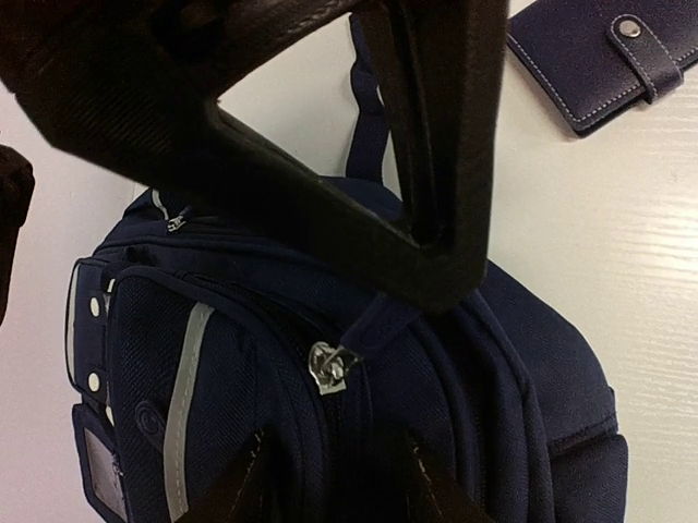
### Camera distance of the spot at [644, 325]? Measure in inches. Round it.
5 inches

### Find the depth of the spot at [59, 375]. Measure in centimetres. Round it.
45 centimetres

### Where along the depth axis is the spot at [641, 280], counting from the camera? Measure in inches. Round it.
5 inches

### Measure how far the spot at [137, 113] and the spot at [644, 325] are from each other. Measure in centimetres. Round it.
19 centimetres

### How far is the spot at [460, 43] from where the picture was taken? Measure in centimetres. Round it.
4 centimetres

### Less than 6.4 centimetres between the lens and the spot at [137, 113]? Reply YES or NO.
YES

